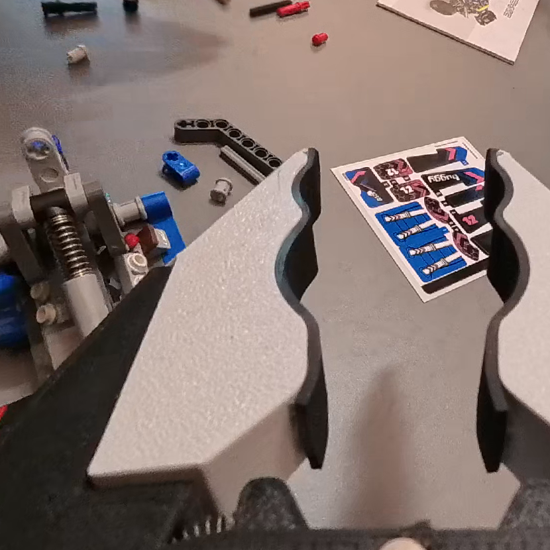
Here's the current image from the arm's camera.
Do you think the sticker sheet @ column 421, row 219 or the booklet @ column 462, row 2 is closer to the camera?
the sticker sheet
What is the Euclidean distance between the booklet @ column 462, row 2 and the black bent beam @ column 220, row 136? Use centimetres.
about 24.6 cm
How far apart are the sticker sheet @ column 421, row 219 and the small blue connector @ column 180, row 166 in real space, point to point? Use centimetres.
about 10.5 cm
Can you tell how far the small blue connector @ column 180, row 166 is from the camera? Use centimetres.
about 22.8 cm
